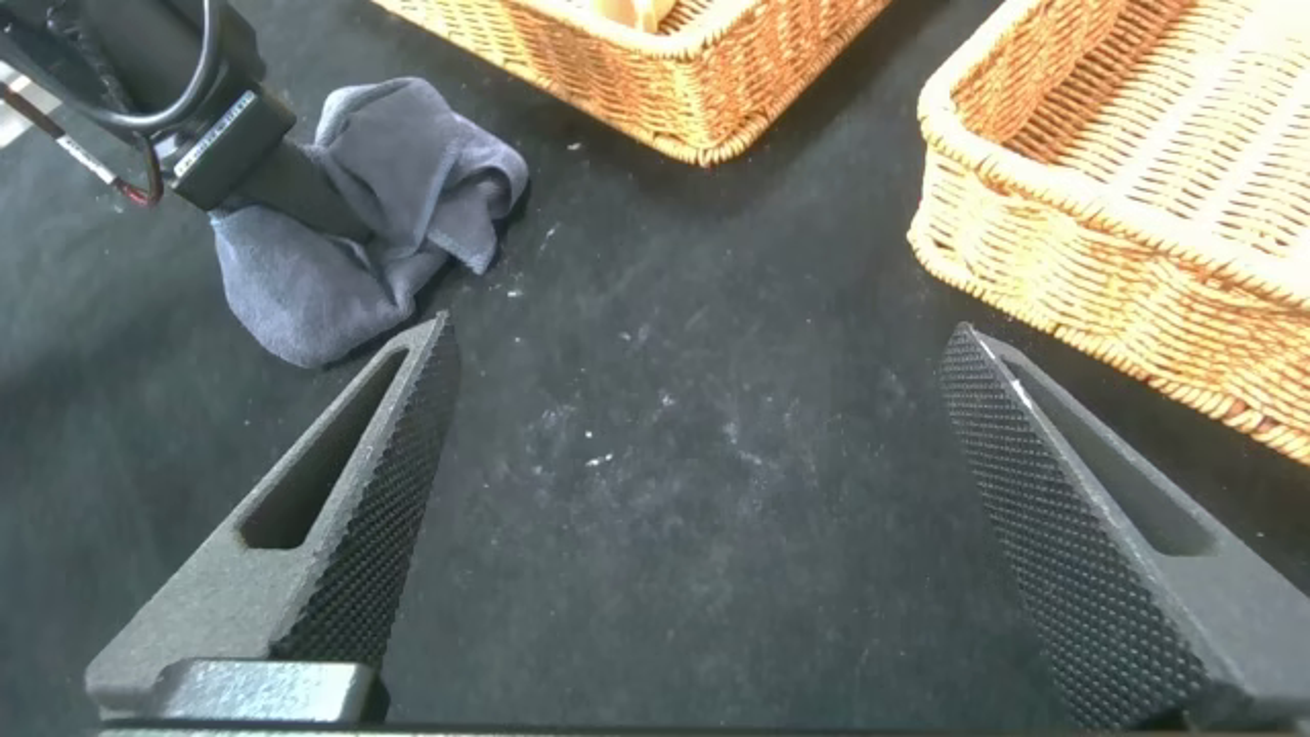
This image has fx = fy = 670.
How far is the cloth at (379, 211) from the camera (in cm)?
31.8
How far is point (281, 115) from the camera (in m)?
0.258
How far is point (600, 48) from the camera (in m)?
0.305
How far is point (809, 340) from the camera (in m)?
0.263
